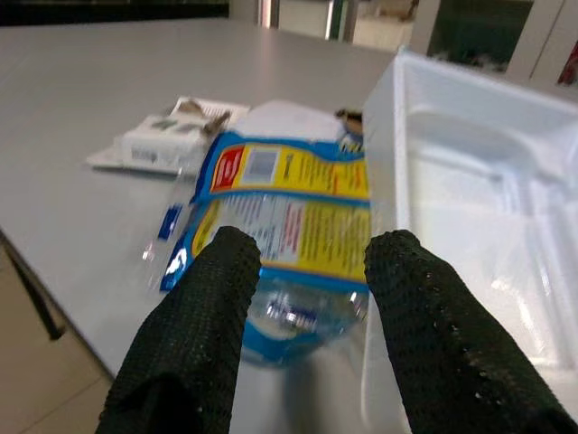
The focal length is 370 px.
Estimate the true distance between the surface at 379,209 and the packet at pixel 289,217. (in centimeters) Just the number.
3.7
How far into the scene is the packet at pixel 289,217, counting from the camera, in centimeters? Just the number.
15.5
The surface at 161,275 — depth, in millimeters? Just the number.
152
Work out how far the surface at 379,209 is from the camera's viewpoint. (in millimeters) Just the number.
143
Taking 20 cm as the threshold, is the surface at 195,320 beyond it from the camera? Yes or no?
no
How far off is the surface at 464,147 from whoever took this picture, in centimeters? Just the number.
17.0
